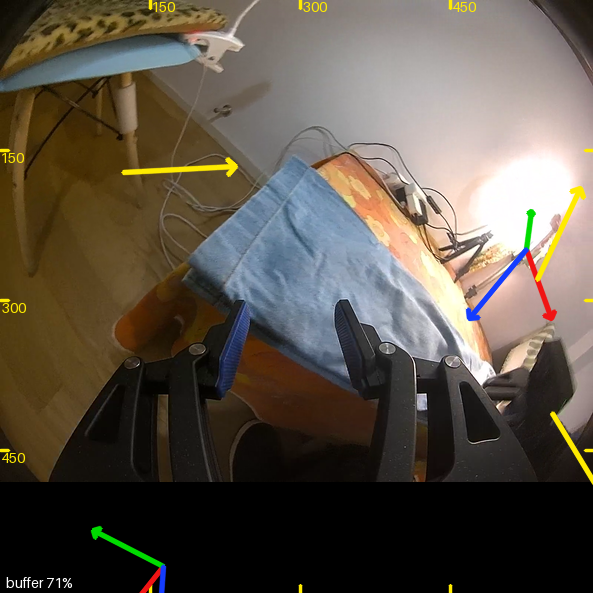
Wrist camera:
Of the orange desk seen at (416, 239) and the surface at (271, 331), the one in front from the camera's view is the surface at (271, 331).
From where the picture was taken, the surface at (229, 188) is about 29.3 inches away.
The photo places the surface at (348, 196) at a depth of 15.3 inches.
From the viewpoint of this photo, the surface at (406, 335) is 9.2 inches away.
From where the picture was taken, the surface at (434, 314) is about 11.8 inches away.
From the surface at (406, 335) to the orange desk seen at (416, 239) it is 13.9 inches.
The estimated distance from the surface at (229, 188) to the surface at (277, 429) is 28.7 inches.
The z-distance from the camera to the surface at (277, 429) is 15.8 inches.
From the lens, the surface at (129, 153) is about 14.3 inches away.
